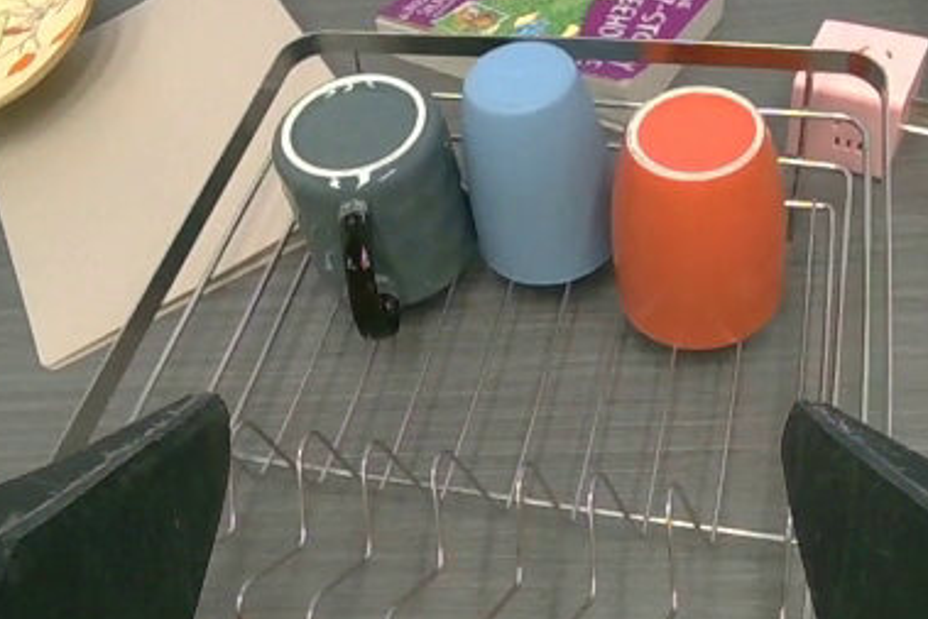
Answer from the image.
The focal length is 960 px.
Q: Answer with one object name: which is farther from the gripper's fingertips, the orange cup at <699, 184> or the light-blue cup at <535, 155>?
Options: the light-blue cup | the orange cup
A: the light-blue cup
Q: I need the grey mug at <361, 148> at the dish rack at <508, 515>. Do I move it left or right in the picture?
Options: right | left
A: right
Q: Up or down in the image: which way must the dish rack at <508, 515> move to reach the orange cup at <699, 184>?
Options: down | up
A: up
